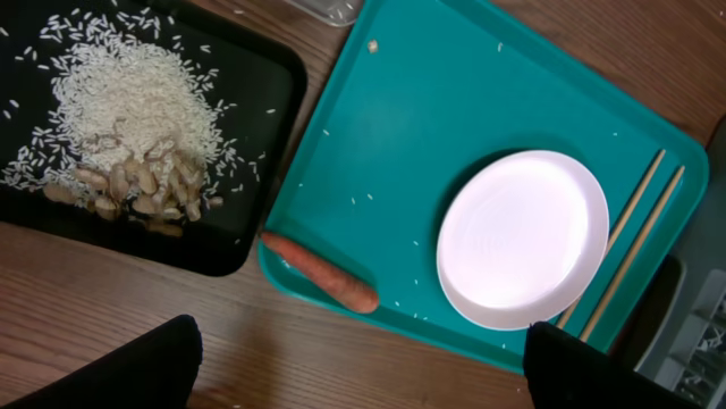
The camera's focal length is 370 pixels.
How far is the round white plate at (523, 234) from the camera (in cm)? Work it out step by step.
True size ~ 18.7 cm
Edges: (472, 320), (573, 159)
Size in pixels = sqrt((573 - 472)**2 + (320 - 159)**2) = 190 px
Depth = focal length * true size / size in pixels = 370 * 18.7 / 190 = 36.4 cm
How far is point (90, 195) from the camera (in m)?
0.291
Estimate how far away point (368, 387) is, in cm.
39.3
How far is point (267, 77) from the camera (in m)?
0.296
